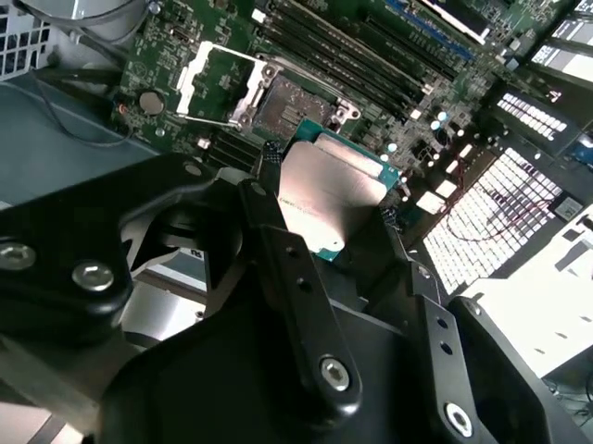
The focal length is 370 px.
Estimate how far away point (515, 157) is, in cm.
29.0
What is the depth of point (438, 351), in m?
0.081
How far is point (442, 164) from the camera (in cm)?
34.1
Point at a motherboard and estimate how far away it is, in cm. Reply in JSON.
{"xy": [225, 76], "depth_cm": 31.0}
